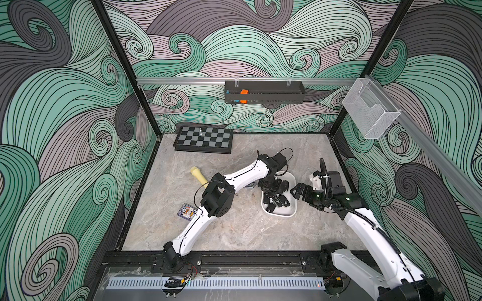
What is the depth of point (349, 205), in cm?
52.7
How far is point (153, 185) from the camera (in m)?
0.984
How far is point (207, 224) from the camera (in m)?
0.637
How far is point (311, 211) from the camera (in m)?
0.898
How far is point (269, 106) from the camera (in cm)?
113.5
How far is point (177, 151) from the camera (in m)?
1.143
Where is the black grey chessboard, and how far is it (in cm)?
(189, 138), 115.5 cm
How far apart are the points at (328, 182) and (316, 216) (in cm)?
34.3
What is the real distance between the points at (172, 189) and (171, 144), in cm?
32.7
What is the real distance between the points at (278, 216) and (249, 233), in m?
0.151
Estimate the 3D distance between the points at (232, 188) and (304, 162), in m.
0.650
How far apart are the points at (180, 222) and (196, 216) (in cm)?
29.3
